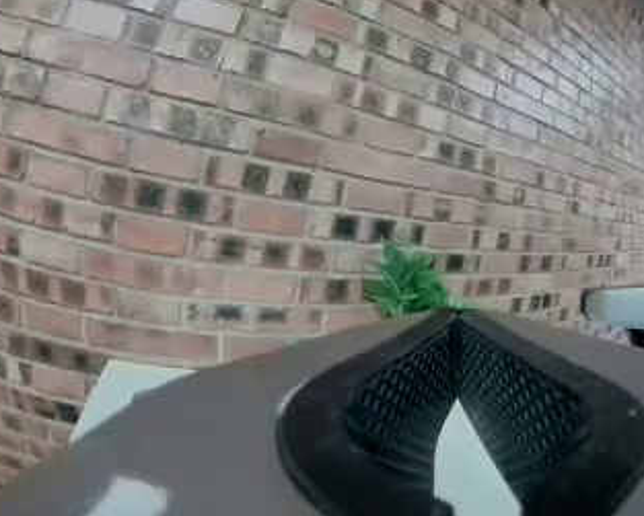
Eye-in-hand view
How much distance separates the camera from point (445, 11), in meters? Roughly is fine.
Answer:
It's about 0.49 meters away.
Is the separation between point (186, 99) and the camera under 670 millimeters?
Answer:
yes
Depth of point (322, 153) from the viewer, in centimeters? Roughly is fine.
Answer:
54 centimeters, roughly.
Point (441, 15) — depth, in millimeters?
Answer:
About 494 millimeters.
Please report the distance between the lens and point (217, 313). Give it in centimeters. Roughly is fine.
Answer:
Looks like 58 centimeters.
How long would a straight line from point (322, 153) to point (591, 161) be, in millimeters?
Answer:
Around 866 millimeters, point to point.
